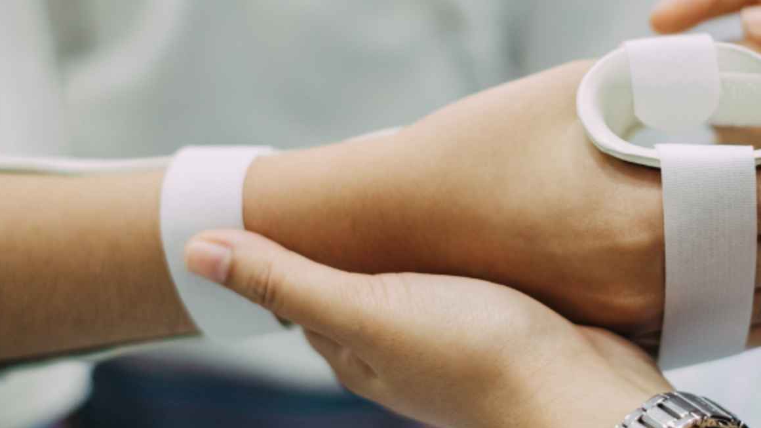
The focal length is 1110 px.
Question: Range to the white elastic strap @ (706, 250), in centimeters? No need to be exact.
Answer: 31 cm

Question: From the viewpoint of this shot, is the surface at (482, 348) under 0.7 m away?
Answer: yes

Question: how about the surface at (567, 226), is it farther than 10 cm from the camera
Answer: yes

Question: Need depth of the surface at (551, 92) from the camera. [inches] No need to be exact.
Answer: 14 in

